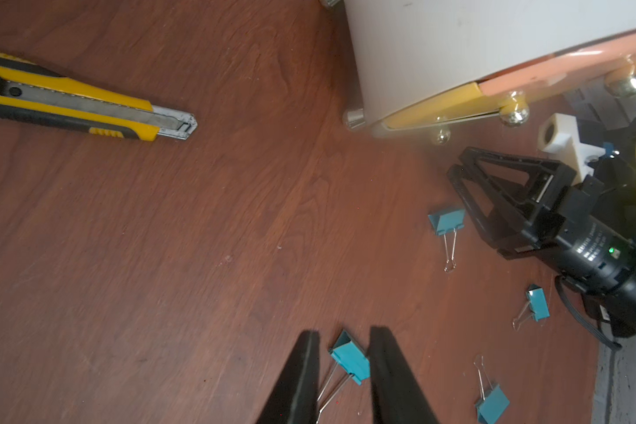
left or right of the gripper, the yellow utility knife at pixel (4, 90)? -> Left
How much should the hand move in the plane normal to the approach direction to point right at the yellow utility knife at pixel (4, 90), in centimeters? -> 20.9 cm left, 4.7 cm up
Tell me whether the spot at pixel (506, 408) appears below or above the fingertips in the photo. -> Below
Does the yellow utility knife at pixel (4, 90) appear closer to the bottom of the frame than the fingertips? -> No
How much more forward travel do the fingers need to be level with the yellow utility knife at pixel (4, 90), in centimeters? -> Roughly 11.8 cm
